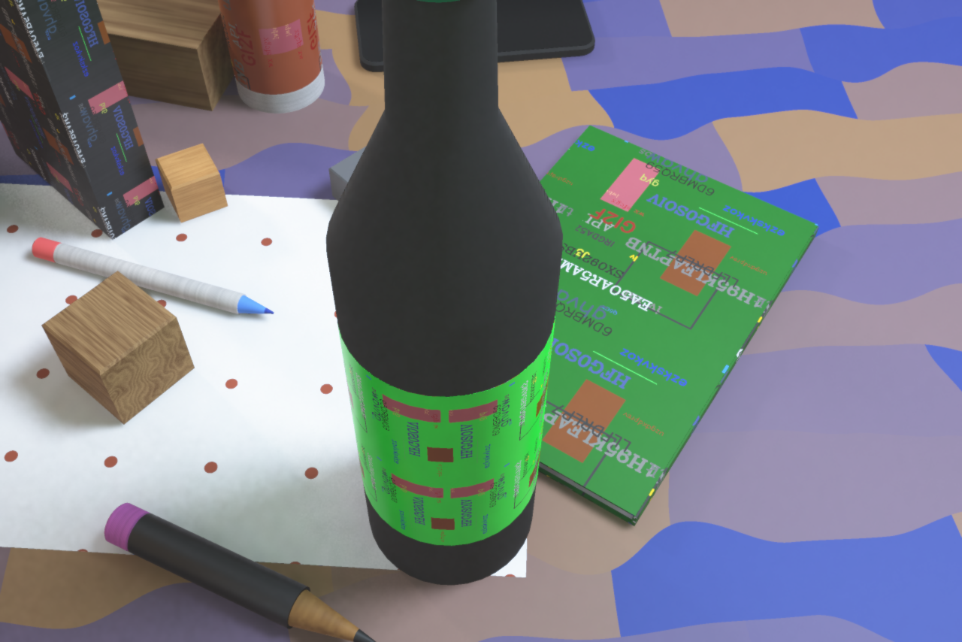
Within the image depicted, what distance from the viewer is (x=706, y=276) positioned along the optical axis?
0.554 metres

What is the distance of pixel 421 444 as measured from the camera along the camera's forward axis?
363mm

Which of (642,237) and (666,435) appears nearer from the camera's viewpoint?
(666,435)

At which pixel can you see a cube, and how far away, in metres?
[192,183], 0.568 metres

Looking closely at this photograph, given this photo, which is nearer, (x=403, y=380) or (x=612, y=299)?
(x=403, y=380)

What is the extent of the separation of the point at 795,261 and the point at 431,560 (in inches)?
10.47

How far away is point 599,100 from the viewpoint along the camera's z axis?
655mm

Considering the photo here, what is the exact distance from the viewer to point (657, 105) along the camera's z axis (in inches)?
25.71

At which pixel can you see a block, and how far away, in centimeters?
(119,346), 47.8 centimeters

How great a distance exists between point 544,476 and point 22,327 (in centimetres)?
28.3

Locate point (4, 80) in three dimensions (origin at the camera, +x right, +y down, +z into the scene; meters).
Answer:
(-0.250, -0.126, 0.541)

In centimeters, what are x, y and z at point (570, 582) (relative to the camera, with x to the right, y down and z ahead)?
(4.0, 11.6, 45.7)

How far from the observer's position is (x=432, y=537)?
0.419m

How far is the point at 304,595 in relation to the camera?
435mm

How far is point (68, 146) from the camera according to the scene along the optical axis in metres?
0.530

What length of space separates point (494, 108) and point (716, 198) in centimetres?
33.4

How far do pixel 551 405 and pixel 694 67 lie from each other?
0.290 meters

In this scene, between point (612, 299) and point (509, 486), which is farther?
point (612, 299)

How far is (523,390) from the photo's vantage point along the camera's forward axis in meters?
0.354
